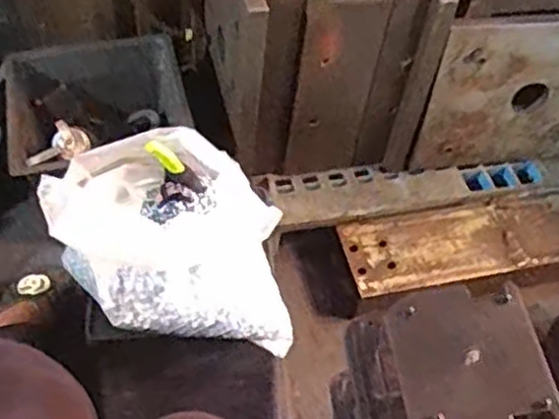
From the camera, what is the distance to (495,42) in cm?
99.4

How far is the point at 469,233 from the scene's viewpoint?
1105 mm

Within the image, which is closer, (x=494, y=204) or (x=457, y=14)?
(x=457, y=14)

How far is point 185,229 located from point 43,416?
225 millimetres

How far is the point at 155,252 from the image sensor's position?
0.70 metres

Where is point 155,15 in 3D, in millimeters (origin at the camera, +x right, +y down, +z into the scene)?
(-199, -311, 1164)

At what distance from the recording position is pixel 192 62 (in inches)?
45.88

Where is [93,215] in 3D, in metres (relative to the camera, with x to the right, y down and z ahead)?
(-0.179, 0.006, 0.698)

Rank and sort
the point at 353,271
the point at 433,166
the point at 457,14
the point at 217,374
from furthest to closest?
the point at 433,166 → the point at 353,271 → the point at 457,14 → the point at 217,374

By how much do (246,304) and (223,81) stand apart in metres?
0.47

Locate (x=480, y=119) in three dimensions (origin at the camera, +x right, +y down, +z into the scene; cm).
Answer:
(30.6, -13.7, 110.2)

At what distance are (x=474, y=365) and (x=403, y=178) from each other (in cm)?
68.0

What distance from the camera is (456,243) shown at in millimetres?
1092

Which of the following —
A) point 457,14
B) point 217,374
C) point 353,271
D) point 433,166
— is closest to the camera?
point 217,374

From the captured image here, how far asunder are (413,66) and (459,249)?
0.923 feet

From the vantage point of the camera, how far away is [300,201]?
3.645 ft

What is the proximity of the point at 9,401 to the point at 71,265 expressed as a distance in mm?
257

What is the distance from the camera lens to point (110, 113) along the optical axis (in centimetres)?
117.8

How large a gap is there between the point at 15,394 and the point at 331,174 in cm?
68.9

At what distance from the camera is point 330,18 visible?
0.94 meters

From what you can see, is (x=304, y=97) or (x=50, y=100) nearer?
(x=304, y=97)

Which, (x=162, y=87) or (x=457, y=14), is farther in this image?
(x=162, y=87)

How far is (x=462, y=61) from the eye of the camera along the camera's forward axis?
101.3 centimetres
